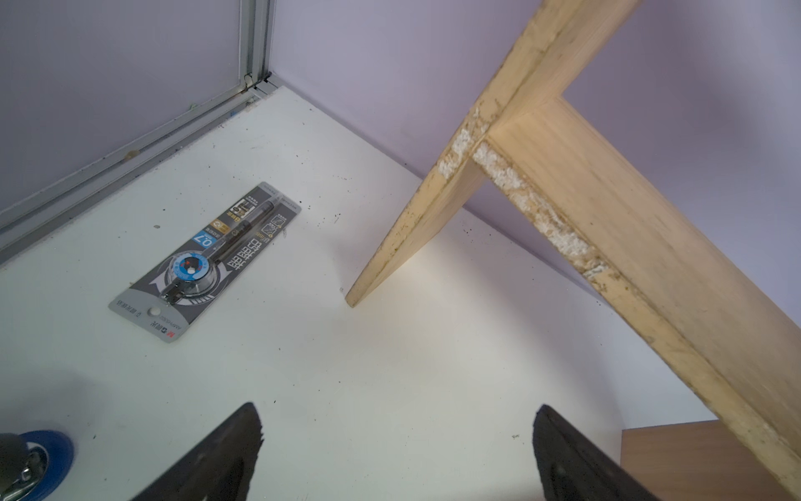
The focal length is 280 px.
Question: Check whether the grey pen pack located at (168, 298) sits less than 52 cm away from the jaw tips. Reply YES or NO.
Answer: YES

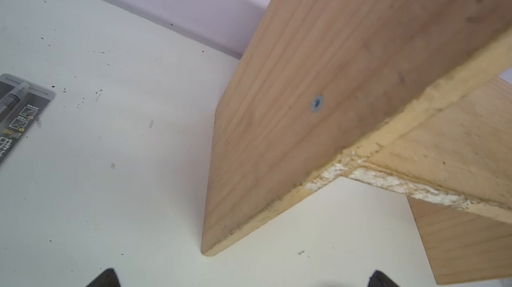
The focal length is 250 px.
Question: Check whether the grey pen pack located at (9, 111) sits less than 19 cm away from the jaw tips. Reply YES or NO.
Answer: NO

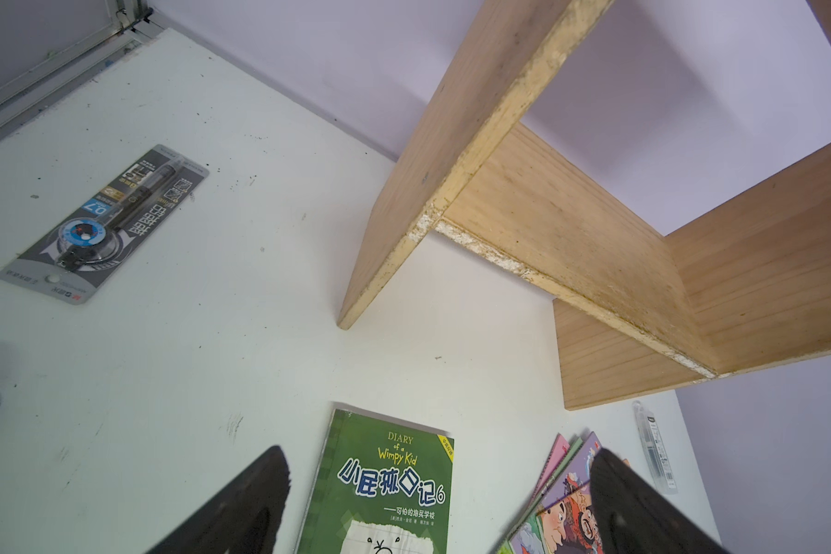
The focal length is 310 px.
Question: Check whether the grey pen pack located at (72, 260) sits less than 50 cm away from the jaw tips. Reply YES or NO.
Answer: YES

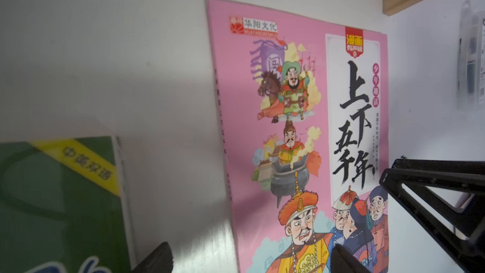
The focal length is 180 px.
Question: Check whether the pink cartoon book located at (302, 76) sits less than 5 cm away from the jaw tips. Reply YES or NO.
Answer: NO

